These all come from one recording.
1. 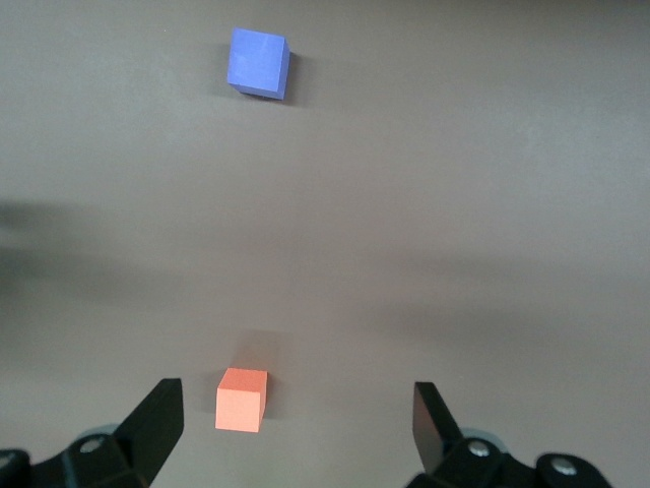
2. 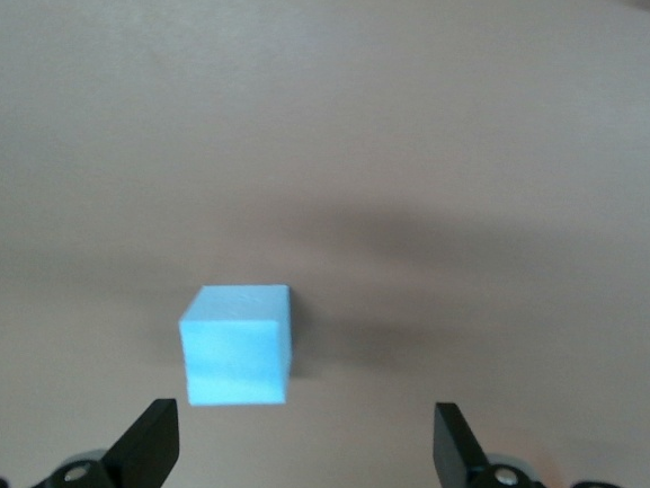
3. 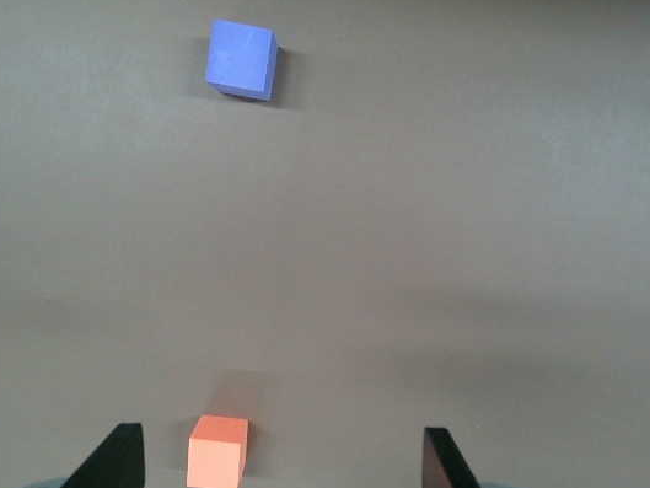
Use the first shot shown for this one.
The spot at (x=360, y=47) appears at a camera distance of 50 centimetres.
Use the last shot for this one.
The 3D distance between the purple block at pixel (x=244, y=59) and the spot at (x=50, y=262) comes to 33 centimetres.
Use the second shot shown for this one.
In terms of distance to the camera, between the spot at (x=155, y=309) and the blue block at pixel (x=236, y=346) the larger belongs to the spot at (x=155, y=309).
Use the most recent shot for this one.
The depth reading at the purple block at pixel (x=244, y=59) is 48 centimetres.
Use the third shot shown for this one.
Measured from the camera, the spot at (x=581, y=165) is 56 centimetres away.
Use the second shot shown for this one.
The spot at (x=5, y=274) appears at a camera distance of 32 centimetres.
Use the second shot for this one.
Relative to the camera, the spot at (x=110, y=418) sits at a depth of 35 centimetres.
